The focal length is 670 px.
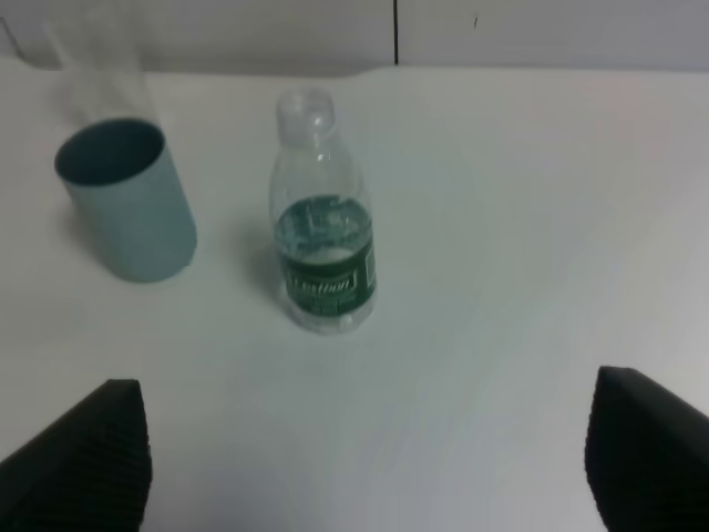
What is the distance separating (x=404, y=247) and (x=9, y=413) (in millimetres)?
284

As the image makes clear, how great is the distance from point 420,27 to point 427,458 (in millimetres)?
417

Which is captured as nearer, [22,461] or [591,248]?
[22,461]

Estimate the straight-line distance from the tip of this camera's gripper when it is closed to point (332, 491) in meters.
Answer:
0.274

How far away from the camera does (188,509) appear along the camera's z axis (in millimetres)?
374

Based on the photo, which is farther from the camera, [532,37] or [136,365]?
[532,37]

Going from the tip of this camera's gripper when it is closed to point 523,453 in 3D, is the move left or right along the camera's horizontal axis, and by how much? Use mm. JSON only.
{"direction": "right", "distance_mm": 92}

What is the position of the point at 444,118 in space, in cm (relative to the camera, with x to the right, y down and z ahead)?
(8.0, -13.5, 61.6)

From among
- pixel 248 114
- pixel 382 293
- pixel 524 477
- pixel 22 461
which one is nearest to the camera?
pixel 22 461

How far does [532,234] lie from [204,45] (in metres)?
0.376

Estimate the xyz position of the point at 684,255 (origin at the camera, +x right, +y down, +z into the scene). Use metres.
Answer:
(0.234, -0.008, 0.488)

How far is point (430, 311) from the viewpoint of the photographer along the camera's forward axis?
0.461 metres

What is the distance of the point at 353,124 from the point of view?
0.615 meters

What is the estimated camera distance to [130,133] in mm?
452

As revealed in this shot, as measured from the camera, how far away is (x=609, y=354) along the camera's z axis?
43.2cm

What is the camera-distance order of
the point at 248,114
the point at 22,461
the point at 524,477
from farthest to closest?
the point at 248,114 > the point at 524,477 > the point at 22,461

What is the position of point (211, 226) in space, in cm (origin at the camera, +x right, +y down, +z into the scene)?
(-11.4, -3.1, 52.9)

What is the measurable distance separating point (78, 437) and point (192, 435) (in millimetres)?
325

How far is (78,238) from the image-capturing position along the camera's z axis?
525 millimetres

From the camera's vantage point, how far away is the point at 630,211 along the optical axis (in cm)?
52.2

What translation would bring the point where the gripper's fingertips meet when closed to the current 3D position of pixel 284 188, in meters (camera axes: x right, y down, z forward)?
(-0.042, -0.071, 0.243)

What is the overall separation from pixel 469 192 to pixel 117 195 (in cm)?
27.0

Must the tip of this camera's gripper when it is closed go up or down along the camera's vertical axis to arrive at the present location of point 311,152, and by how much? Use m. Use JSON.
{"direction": "up", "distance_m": 0.088}

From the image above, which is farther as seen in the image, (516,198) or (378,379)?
(516,198)

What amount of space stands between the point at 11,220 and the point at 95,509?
511mm

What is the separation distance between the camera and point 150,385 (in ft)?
1.413

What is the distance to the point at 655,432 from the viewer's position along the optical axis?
9.9 centimetres
